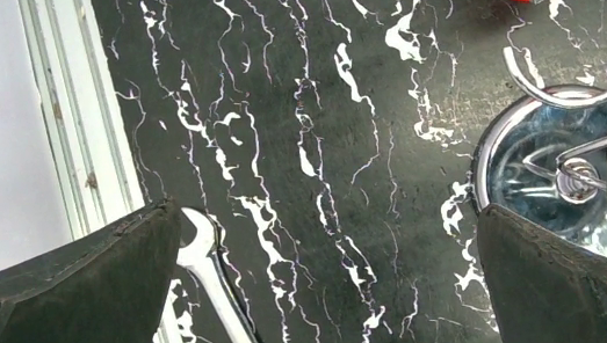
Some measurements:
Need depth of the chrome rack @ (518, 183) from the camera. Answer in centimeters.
About 38.8 cm.
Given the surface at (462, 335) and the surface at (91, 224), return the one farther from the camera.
The surface at (91, 224) is further.
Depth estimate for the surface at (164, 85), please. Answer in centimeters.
The camera is 45.2 cm from the surface at (164, 85).
